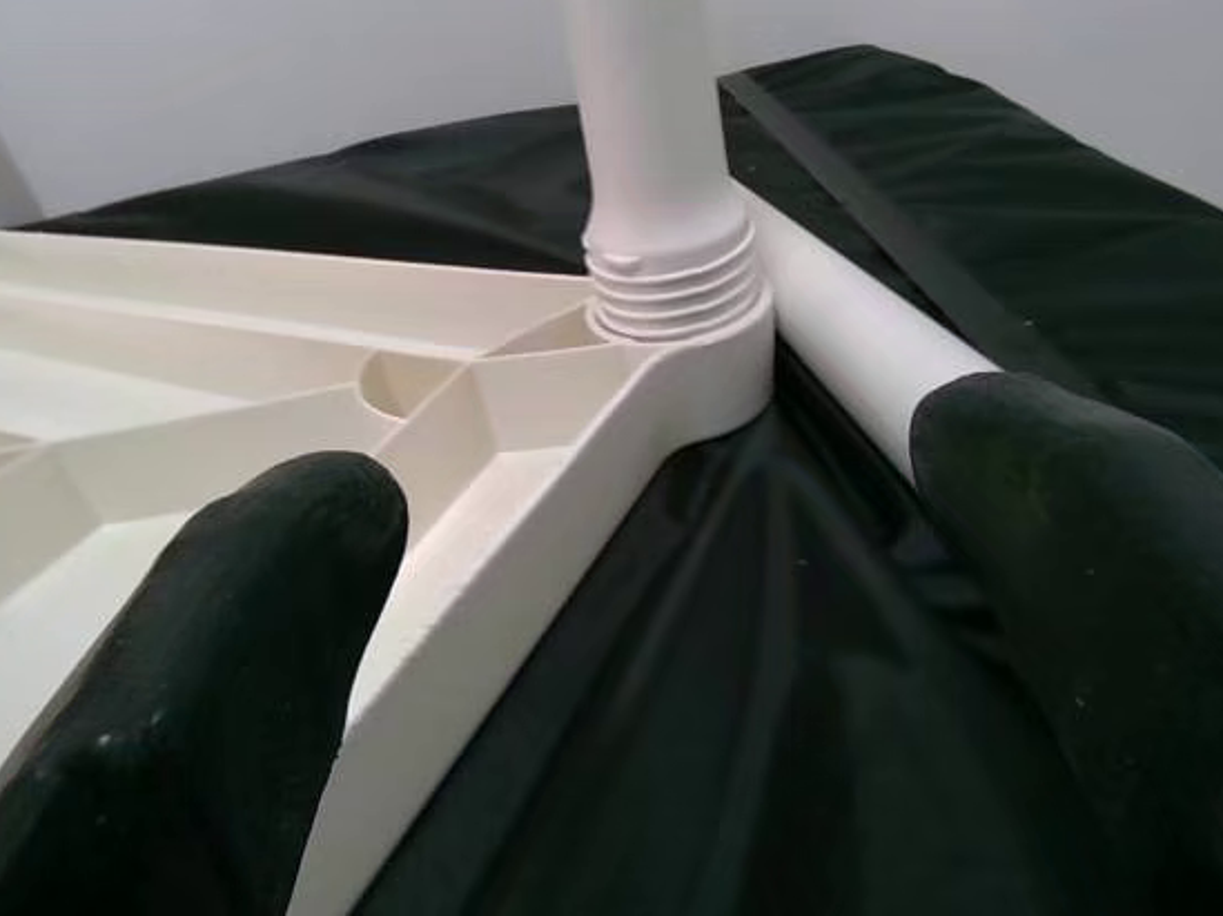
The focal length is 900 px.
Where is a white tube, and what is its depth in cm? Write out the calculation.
Location: (669, 235)
Endpoints: (580, 98), (712, 79)
Apparent size = sqrt((712 - 580)**2 + (98 - 79)**2) = 133 px
Actual size ~ 2.9 cm
Distance = focal length * actual size / apparent size = 900 * 2.9 / 133 = 19.6 cm
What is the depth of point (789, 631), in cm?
16.9
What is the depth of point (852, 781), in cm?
14.0
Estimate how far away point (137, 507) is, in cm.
24.6
